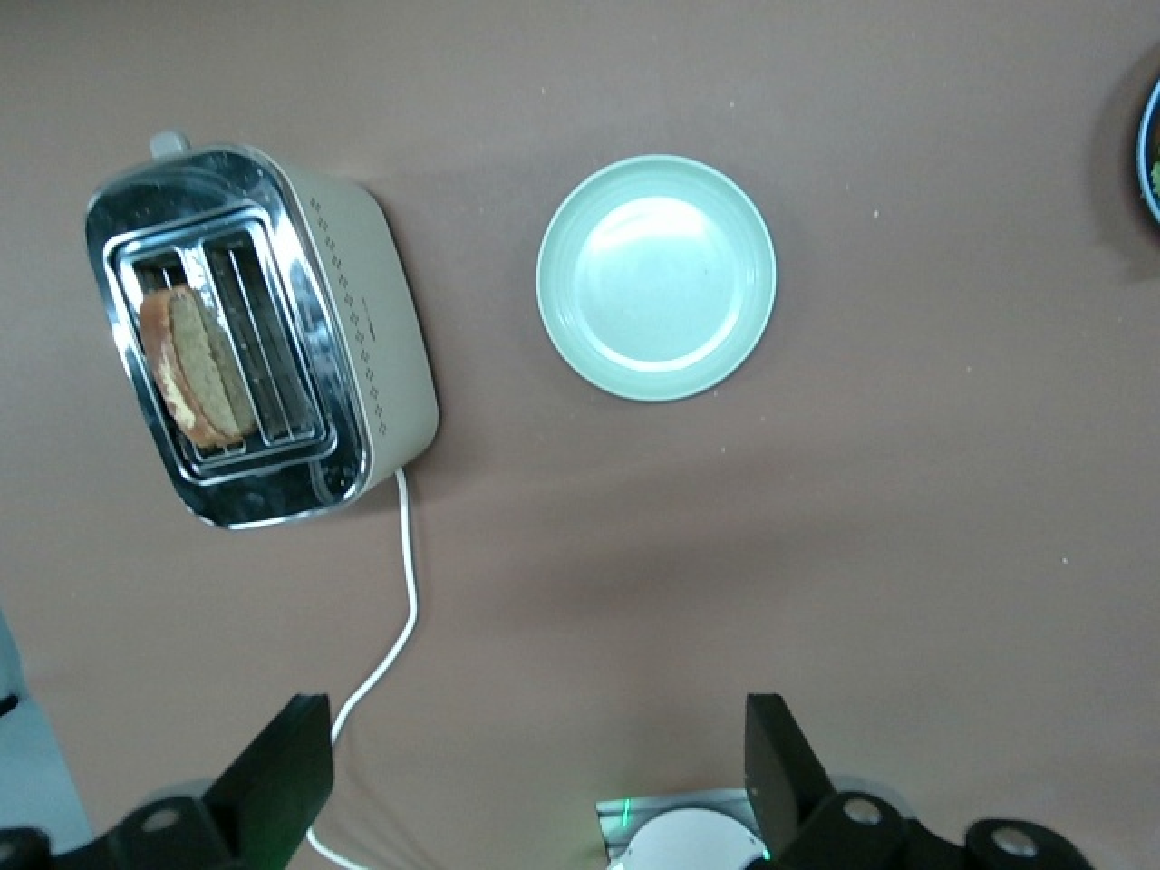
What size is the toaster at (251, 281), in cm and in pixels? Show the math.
True span ≈ 24.4 cm
Endpoints: (209, 147), (323, 512)
Span in pixels = √((323 - 209)² + (512 - 147)²) = 382 px
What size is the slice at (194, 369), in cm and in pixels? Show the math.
True span ≈ 10.2 cm
Endpoints: (161, 290), (226, 444)
Span in pixels = √((226 - 161)² + (444 - 290)²) = 167 px
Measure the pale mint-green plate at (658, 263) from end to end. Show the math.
True span ≈ 20.0 cm
Endpoints: (656, 156), (656, 401)
Span in pixels = 401 - 156 = 245 px
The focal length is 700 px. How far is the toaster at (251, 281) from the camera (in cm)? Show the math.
Depth = focal length × true span / span in pixels = 700 × 24.4 / 382 = 44.7 cm
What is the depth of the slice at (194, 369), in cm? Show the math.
Depth = focal length × true span / span in pixels = 700 × 10.2 / 167 = 42.8 cm
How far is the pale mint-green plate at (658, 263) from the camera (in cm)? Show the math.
Depth = focal length × true span / span in pixels = 700 × 20.0 / 245 = 57.1 cm
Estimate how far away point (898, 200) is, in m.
0.573
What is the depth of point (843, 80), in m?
0.557
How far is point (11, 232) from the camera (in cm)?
64.7
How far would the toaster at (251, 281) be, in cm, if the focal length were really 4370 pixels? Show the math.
Depth = focal length × true span / span in pixels = 4370 × 24.4 / 382 = 279.1 cm
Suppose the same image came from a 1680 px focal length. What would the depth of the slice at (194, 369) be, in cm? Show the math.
Depth = focal length × true span / span in pixels = 1680 × 10.2 / 167 = 102.6 cm
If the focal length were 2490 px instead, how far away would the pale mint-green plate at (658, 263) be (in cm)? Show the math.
Depth = focal length × true span / span in pixels = 2490 × 20.0 / 245 = 203.3 cm
